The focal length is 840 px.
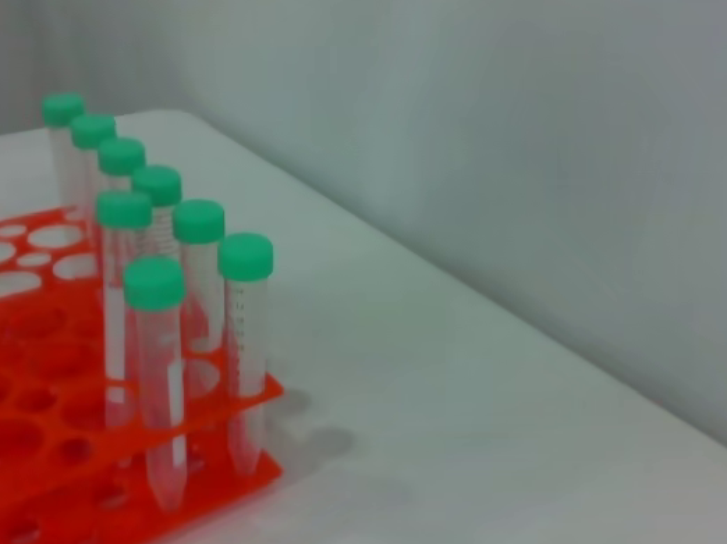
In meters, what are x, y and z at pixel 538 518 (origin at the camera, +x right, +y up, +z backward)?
(0.075, -0.106, -0.361)

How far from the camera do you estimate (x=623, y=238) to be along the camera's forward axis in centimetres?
42.0

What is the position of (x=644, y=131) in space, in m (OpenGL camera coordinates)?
(0.130, 0.065, -0.393)

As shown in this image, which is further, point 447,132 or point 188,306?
point 447,132

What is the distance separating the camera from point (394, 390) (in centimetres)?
42.9

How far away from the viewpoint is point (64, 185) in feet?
1.420

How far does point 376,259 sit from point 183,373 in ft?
0.737

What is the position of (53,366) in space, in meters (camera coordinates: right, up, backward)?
(-0.130, -0.040, -0.359)

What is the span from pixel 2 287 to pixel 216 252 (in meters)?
0.140

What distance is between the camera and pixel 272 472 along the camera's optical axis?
14.44 inches

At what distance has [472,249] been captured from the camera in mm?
506

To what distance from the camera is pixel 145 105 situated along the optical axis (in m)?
0.794

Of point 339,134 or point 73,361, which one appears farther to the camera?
point 339,134

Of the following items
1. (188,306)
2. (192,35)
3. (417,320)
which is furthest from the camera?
(192,35)

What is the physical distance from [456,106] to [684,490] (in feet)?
0.780

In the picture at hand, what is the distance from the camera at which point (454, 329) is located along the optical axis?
484 mm

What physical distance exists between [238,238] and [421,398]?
0.154m

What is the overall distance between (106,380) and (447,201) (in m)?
0.244

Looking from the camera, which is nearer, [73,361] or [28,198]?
[73,361]

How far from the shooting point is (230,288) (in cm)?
31.6

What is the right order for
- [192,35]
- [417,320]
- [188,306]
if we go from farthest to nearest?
[192,35], [417,320], [188,306]

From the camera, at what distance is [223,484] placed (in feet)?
1.165

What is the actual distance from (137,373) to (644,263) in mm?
245
